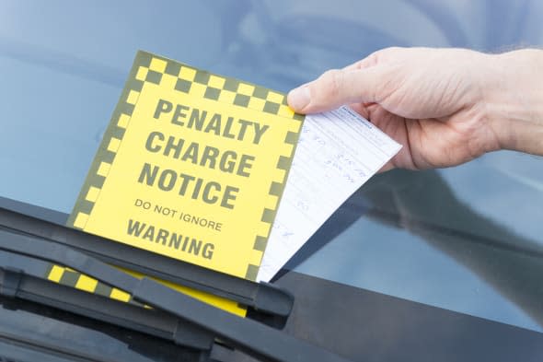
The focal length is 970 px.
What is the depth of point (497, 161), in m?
0.70
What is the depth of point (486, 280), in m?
0.62
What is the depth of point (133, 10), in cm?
68.7
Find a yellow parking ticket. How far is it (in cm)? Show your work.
Location: (191, 166)
Edges: (85, 230), (285, 105)
Size in pixels = √((285 − 85)² + (230 − 105)²) = 236 px
Physical size ≈ 15.0 cm
Depth = focal length × physical size / size in pixels = 970 × 15.0 / 236 = 61.7 cm
